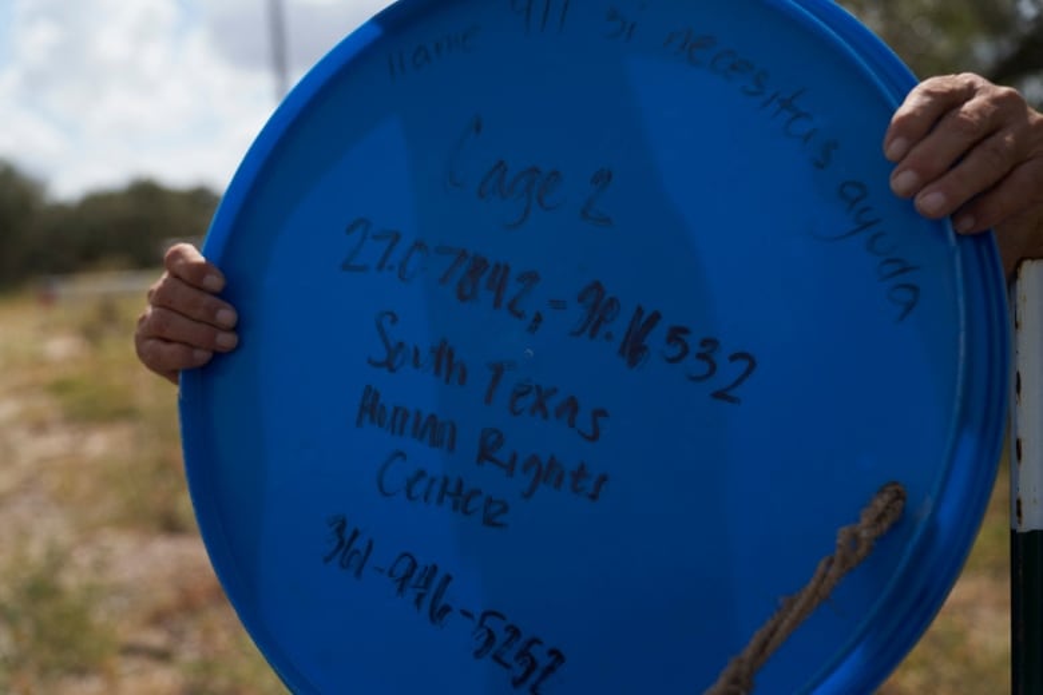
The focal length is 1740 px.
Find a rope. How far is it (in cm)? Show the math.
Location: (815, 590)
Edge pixels: (721, 694), (903, 488)
Size in pixels = sqrt((903 - 721)^2 + (694 - 488)^2) = 275 px
Actual size ≈ 19.5 cm
Distance from the camera = focal length * actual size / size in pixels = 1740 * 19.5 / 275 = 123.4 cm
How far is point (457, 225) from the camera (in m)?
1.453
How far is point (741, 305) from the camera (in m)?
1.312
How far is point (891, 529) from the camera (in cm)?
124.5
